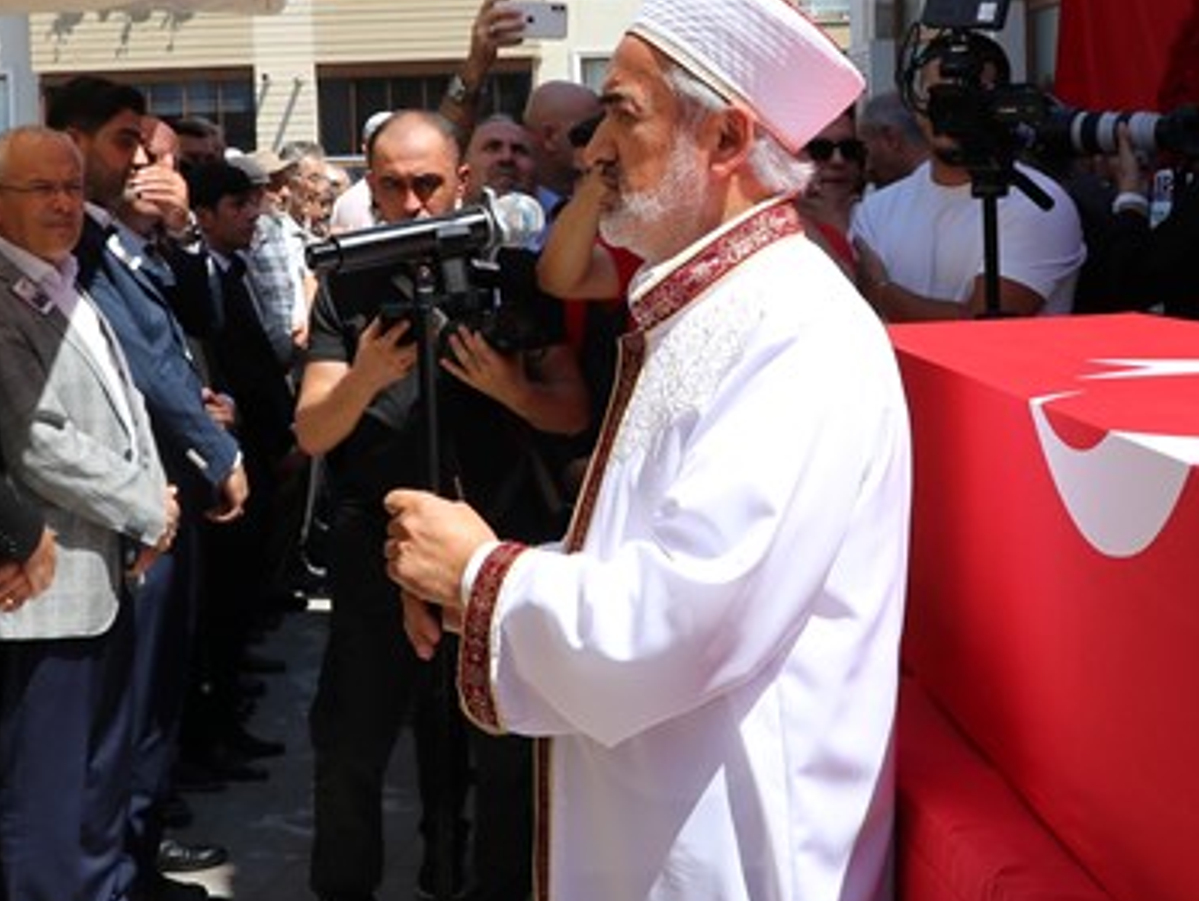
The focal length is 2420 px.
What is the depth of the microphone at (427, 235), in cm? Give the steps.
Edge pixels: (309, 267), (544, 215)
Actual size across the view ≈ 34.5 cm
Apparent size = √((544 − 309)² + (267 − 215)²) = 241 px
Depth = focal length × actual size / apparent size = 2420 × 34.5 / 241 = 346.4 cm
